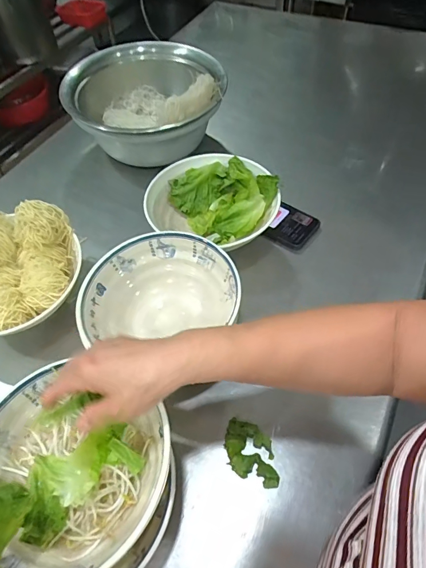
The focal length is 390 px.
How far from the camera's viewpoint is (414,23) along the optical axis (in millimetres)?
1554

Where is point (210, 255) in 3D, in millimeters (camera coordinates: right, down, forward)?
(-3, -41, 556)

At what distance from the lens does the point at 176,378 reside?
1.065ft

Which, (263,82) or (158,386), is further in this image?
(263,82)

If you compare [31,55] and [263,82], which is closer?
[263,82]

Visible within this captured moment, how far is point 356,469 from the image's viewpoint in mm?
482

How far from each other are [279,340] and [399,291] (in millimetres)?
401

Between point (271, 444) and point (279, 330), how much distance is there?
0.772ft

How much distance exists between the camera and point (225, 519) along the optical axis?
0.462m

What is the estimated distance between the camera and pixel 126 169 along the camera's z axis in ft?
2.700

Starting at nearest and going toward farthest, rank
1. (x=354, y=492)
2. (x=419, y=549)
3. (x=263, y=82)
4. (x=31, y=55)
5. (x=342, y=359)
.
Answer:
(x=419, y=549) < (x=342, y=359) < (x=354, y=492) < (x=263, y=82) < (x=31, y=55)

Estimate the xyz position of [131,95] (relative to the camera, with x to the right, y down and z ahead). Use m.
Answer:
(-0.188, -0.436, 0.901)

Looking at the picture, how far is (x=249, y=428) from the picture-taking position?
0.505 metres

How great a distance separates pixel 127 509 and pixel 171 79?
2.751 feet

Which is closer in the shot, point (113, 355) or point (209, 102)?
point (113, 355)

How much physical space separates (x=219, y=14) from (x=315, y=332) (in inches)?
55.95

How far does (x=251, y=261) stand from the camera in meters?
0.656

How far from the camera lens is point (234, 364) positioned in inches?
12.95

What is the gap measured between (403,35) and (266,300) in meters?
0.944

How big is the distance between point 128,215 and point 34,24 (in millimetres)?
1518

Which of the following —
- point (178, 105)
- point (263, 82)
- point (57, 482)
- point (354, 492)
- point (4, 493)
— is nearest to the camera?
point (4, 493)

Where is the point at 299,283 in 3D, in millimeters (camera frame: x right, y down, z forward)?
(142, -1, 641)

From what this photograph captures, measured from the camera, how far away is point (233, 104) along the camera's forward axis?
962 mm
